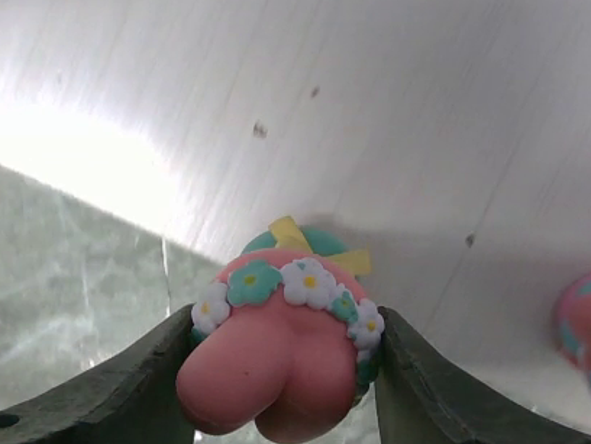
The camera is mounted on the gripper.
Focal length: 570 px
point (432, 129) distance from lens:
17.7 cm
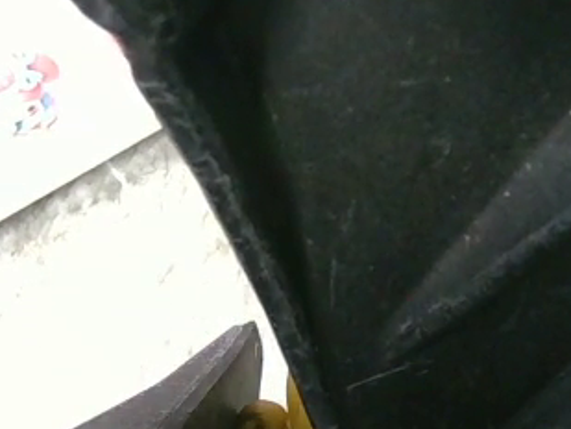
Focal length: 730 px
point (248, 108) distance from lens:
6.2 cm
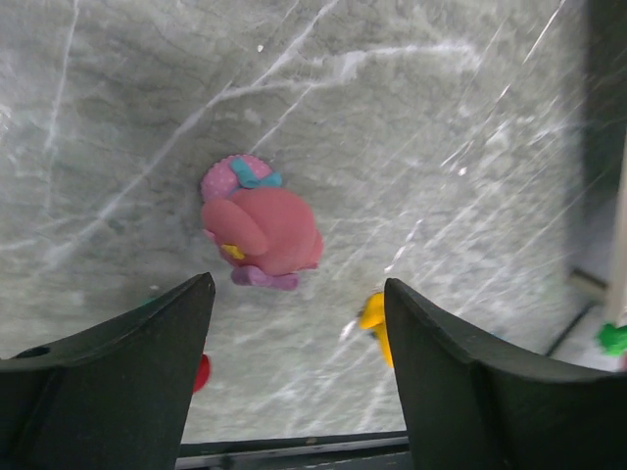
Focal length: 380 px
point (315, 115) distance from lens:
19.2 cm
